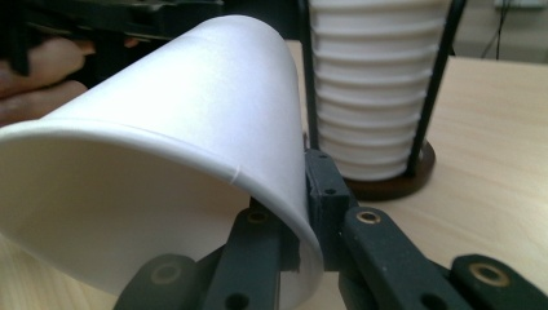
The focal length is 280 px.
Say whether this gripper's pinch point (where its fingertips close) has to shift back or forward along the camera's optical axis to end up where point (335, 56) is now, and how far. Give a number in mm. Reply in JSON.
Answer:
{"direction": "forward", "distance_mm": 46}

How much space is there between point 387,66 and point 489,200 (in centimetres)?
11.5

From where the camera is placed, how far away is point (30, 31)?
0.464 ft

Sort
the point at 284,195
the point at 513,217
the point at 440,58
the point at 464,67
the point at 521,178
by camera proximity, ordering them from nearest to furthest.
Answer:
the point at 284,195, the point at 440,58, the point at 513,217, the point at 521,178, the point at 464,67

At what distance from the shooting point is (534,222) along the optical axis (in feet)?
0.540

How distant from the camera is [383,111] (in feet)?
0.540

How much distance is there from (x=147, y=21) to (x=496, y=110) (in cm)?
32.6

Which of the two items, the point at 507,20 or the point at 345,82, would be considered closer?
the point at 345,82

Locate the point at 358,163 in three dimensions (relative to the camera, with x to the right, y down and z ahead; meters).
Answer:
(0.056, 0.006, 0.185)

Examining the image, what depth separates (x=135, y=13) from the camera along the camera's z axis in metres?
0.160

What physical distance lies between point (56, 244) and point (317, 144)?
6.05 inches

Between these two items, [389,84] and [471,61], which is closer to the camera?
[389,84]

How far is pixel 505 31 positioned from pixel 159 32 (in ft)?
5.122

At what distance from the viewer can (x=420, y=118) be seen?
16.8 cm

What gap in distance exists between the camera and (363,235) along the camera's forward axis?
0.062 metres

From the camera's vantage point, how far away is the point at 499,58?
1.262 m

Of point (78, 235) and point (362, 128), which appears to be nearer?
point (78, 235)

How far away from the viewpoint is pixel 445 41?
0.143 m

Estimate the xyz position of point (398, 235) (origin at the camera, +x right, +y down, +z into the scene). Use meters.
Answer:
(0.028, 0.018, 0.062)

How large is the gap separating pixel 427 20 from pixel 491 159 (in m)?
0.141

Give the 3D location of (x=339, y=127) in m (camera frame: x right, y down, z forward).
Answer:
(0.042, -0.018, 0.181)

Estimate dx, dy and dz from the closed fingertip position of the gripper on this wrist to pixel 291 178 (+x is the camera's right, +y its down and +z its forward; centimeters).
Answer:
(-0.4, 0.0, -3.9)

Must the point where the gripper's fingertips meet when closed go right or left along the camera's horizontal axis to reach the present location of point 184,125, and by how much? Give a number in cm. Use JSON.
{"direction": "left", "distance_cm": 2.7}

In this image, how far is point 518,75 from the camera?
0.356 metres

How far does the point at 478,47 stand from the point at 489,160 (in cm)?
141.7

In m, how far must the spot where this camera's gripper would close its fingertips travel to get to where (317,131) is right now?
0.088

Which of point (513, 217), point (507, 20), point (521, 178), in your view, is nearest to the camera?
point (513, 217)
